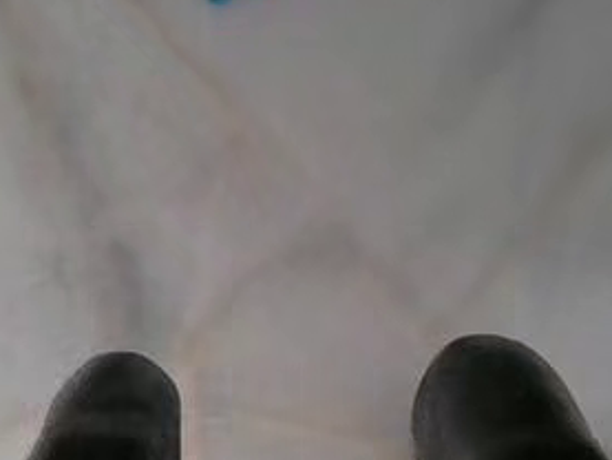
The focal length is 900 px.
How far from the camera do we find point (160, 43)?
2.120 ft

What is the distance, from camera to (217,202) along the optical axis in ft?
2.088

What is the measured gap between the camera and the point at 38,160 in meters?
0.639

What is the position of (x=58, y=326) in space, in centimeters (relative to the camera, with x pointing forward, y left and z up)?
(62.8, 17.7, -6.8)

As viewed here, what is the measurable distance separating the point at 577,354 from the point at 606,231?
0.287ft

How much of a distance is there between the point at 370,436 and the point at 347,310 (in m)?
0.089

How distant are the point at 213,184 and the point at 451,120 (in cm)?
17.1

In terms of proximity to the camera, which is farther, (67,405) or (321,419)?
(321,419)

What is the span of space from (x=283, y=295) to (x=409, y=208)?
106 millimetres

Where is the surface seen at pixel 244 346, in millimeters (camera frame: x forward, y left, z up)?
(627, 44, -82)

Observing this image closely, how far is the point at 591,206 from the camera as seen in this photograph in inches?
25.18

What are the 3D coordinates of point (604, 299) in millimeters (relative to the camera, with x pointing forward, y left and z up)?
(633, -204, -49)

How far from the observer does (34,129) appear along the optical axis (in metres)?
0.641

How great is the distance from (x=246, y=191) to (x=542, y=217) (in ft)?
0.673

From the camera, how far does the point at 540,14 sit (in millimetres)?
652

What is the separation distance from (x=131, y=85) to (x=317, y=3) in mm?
142

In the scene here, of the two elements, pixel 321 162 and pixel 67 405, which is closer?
pixel 67 405

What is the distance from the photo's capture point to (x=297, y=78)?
2.112ft

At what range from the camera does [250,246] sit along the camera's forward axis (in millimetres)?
634

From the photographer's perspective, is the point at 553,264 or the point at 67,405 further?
the point at 553,264

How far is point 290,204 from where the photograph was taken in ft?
2.087
